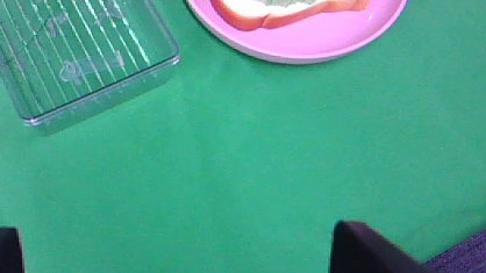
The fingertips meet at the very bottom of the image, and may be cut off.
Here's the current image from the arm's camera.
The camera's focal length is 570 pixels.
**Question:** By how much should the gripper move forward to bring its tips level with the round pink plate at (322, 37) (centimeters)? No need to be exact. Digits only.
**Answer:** 40

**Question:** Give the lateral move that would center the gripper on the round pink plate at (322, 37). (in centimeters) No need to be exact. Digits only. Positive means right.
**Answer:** +14

